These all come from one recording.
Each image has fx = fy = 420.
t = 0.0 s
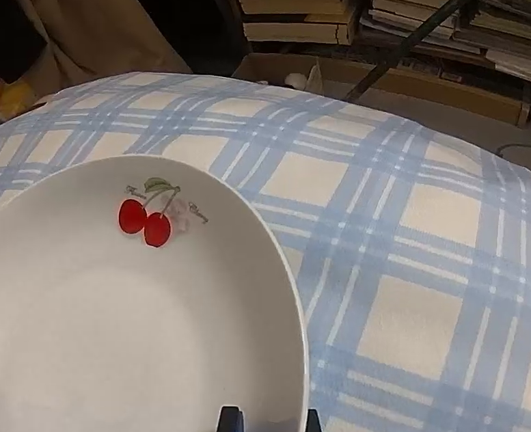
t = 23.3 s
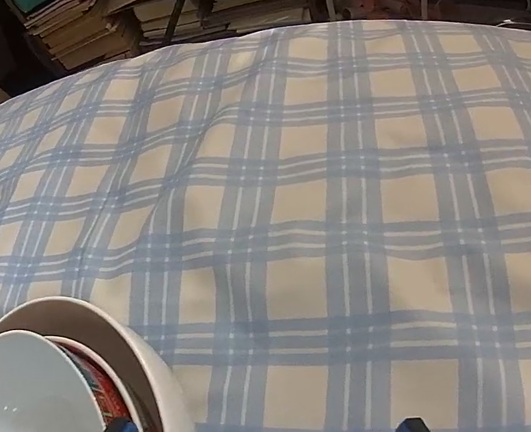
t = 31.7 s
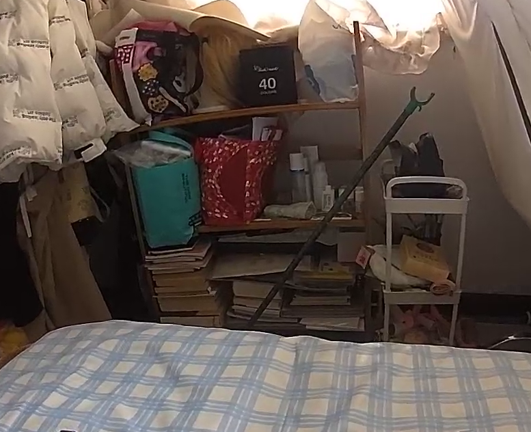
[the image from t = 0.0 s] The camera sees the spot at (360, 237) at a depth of 152mm.
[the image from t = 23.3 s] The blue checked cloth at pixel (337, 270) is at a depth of 195mm.
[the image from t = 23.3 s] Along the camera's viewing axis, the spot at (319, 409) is 164mm out.
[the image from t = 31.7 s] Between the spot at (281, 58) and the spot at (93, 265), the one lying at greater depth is the spot at (93, 265).
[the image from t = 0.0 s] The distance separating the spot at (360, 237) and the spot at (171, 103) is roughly 146mm.
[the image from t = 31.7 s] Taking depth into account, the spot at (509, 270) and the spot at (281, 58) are 1034mm apart.
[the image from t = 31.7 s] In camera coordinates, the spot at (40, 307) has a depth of 1164mm.
